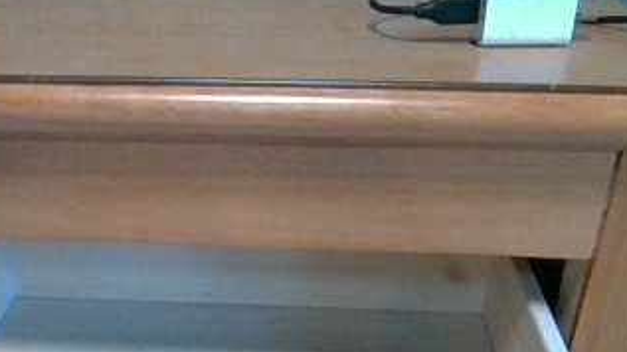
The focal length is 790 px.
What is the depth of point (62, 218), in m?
0.413
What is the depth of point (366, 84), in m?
0.363
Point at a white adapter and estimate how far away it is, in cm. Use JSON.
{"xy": [529, 8], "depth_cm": 39.9}
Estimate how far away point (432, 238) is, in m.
0.399
